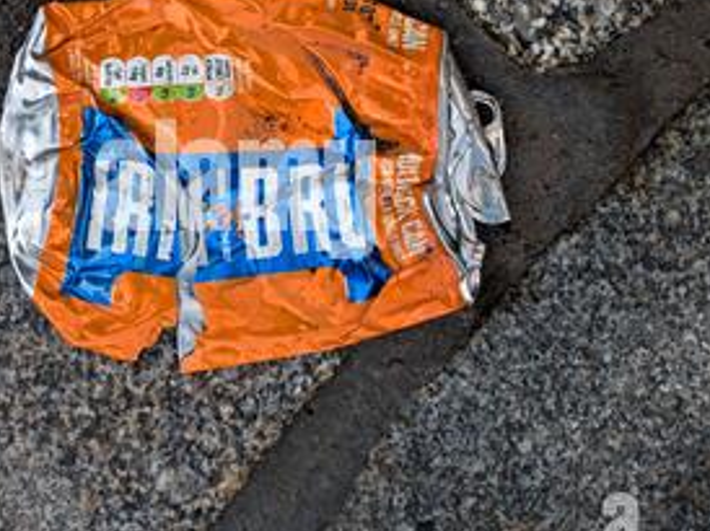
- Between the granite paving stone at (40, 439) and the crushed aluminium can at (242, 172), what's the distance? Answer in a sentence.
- Measured point to point, the granite paving stone at (40, 439) and the crushed aluminium can at (242, 172) are 8.5 centimetres apart.
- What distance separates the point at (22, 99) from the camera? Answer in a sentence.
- The camera is separated from the point at (22, 99) by 42.3 centimetres.
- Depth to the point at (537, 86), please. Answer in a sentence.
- The estimated depth of the point at (537, 86) from the camera is 42.9 centimetres.
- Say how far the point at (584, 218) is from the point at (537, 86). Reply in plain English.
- Straight-line distance, the point at (584, 218) to the point at (537, 86): 3.5 centimetres.
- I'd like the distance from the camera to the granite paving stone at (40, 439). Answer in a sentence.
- In camera coordinates, the granite paving stone at (40, 439) has a depth of 43.8 centimetres.
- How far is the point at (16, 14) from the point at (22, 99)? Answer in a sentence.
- A straight line from the point at (16, 14) to the point at (22, 99) would be 2.3 centimetres long.
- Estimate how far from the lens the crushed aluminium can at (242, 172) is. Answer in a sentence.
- By my estimate, the crushed aluminium can at (242, 172) is 42.2 centimetres from the camera.
